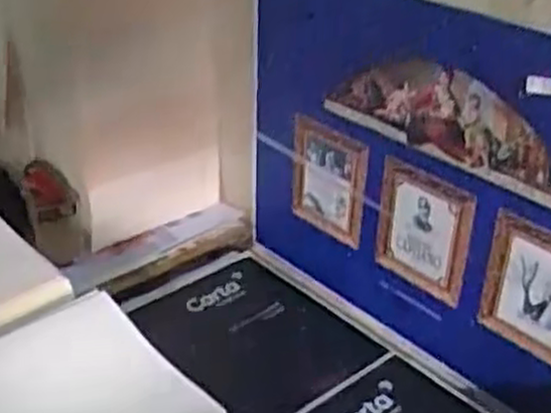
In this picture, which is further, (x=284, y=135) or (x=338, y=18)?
(x=284, y=135)

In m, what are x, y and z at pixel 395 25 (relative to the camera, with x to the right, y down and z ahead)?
(0.144, -0.218, 0.974)

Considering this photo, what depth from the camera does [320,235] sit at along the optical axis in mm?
1159

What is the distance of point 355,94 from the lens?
1036 mm

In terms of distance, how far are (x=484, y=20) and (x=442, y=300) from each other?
13.36 inches

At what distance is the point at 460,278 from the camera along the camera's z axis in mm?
971

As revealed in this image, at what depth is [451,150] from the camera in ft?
3.053

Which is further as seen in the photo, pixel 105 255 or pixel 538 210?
pixel 105 255

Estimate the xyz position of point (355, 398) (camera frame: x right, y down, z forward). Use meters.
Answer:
(0.097, 0.235, 0.978)

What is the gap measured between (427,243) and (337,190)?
0.544ft

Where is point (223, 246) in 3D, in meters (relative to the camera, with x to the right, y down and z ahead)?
(-0.082, 0.062, 1.238)

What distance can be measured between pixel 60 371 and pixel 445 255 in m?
0.539

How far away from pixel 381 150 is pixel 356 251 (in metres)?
0.161

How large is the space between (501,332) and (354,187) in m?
0.267

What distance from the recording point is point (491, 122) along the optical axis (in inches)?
34.44

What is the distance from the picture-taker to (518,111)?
84.4cm

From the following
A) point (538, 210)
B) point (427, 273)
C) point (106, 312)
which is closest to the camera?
point (106, 312)

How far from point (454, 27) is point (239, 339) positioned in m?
0.485

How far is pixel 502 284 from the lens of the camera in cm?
92.5

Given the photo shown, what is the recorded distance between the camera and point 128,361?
1.954 ft

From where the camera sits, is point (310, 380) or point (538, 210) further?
point (310, 380)

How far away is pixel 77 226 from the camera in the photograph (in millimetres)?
1125

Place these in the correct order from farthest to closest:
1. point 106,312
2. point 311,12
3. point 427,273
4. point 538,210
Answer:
point 311,12 → point 427,273 → point 538,210 → point 106,312
